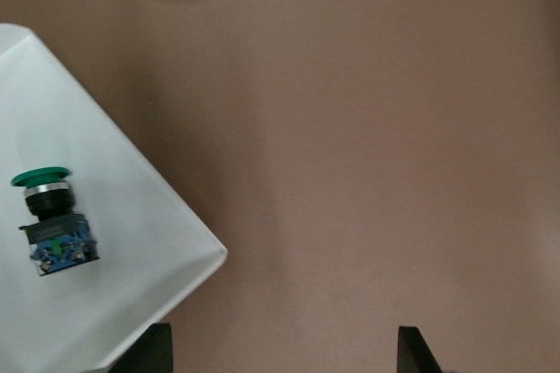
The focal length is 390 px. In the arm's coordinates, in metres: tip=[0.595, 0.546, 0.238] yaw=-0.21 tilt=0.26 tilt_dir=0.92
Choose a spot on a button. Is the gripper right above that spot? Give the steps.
Button: pixel (51, 222)
Where the gripper would land: (275, 280)
Offset right in the image ≈ -0.175 m
Offset up in the image ≈ 0.058 m
Image right, in the arm's axes = (cos(yaw), sin(yaw)) = (cos(-0.21), sin(-0.21)) = (0.978, -0.208)
Image up, in the arm's axes = (-sin(yaw), cos(yaw)) = (0.208, 0.978)
Move = offset right · image right + offset up · image up = -0.175 · (0.978, -0.208) + 0.058 · (0.208, 0.978) = (-0.159, 0.093) m
Target = tip + move = (0.595, 0.546) + (-0.159, 0.093) = (0.436, 0.639) m
Length of the move = √((-0.159)² + 0.093²) = 0.184 m
Lined up (within 0.02 m)? 0.184 ≥ 0.02, so no
